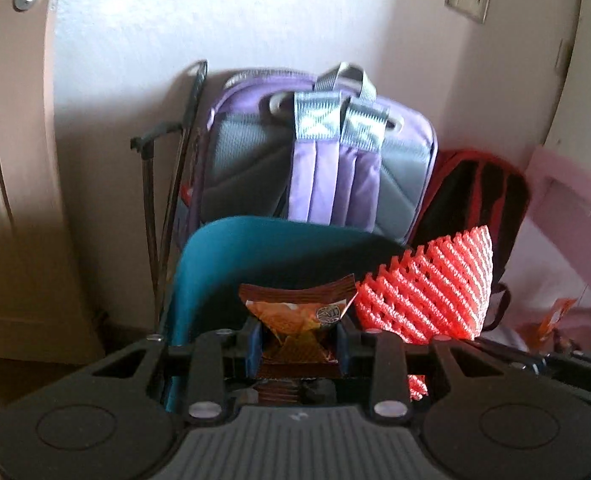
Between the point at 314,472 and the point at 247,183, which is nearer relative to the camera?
the point at 314,472

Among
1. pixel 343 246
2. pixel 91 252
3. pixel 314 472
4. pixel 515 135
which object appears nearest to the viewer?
pixel 314 472

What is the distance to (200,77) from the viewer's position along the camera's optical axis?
0.446 meters

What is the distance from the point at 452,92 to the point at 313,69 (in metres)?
0.254

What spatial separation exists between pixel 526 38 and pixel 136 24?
0.714 meters

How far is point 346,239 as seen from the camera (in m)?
0.321

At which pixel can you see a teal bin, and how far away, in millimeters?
(234, 256), 306 millimeters

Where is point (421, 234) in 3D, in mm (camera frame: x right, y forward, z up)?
(224, 533, 9)

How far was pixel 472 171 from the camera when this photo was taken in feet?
1.621

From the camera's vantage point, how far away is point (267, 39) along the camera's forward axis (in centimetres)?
42.8

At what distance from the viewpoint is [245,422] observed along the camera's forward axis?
0.056 metres

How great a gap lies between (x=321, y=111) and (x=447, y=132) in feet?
1.119

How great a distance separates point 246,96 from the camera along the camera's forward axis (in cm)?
29.9

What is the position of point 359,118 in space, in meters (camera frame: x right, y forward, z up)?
(0.068, 0.316, 0.130)

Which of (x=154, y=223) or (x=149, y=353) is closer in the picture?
(x=149, y=353)

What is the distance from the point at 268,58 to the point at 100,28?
314 millimetres

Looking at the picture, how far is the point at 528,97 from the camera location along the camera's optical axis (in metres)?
0.461

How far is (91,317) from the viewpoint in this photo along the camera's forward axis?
2.113 ft
